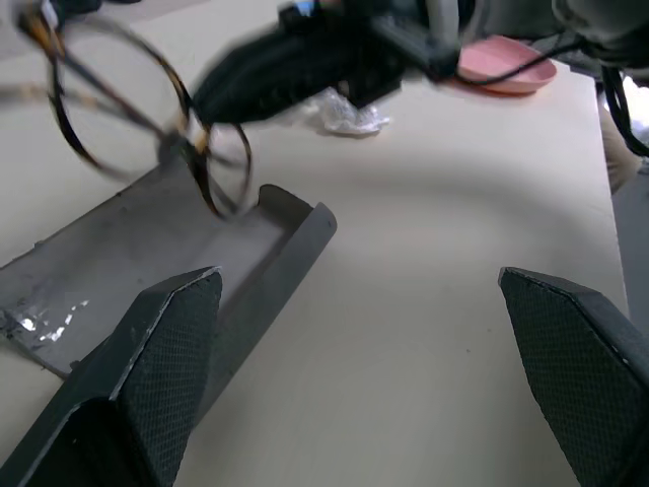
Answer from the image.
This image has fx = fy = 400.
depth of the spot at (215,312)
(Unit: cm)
Its depth is about 9.7 cm.

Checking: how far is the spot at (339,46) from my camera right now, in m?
Approximately 0.175 m.

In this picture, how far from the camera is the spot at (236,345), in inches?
I'd estimate 7.4 in.

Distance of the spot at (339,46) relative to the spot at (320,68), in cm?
Estimated: 1.3 cm.

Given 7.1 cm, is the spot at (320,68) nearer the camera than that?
no

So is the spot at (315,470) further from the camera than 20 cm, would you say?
no

